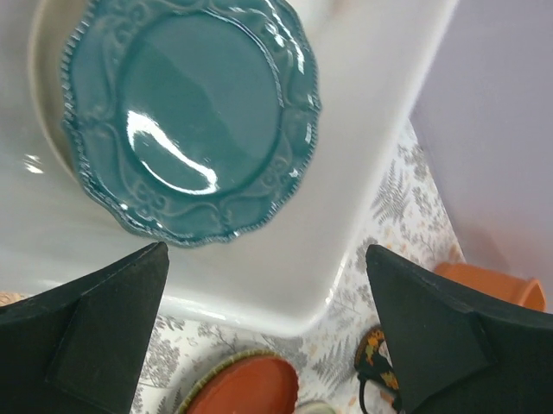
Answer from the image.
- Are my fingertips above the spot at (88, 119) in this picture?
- No
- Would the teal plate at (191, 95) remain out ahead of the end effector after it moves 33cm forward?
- No
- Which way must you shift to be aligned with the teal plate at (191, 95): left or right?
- Left
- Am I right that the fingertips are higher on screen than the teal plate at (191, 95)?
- No
